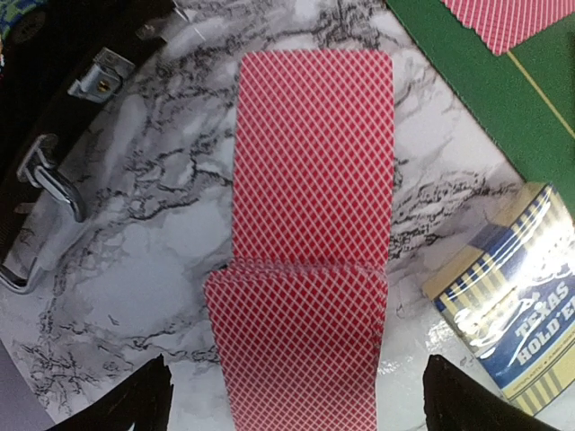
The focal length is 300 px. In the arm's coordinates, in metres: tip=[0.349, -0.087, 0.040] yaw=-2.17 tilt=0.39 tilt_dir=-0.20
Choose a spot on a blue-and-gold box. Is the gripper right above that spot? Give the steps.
Blue-and-gold box: pixel (504, 292)
Going straight down, the gripper lands at: (303, 351)
Gap right in the picture ≈ 0.075 m
Gap up in the picture ≈ 0.026 m
Picture right, in the arm's axes = (cos(yaw), sin(yaw)) = (cos(-2.17), sin(-2.17)) = (-0.564, -0.826)
Picture up, in the arm's axes = (-sin(yaw), cos(yaw)) = (0.826, -0.564)
Move = gap right * picture right + gap up * picture up = 0.075 * (-0.564, -0.826) + 0.026 * (0.826, -0.564) = (-0.021, -0.077) m
Goal = tip + move = (0.349, -0.087) + (-0.021, -0.077) = (0.328, -0.164) m
Distance to move = sqrt((-0.021)^2 + (-0.077)^2) = 0.080 m
Lined up (within 0.02 m)? 0.080 >= 0.02, so no
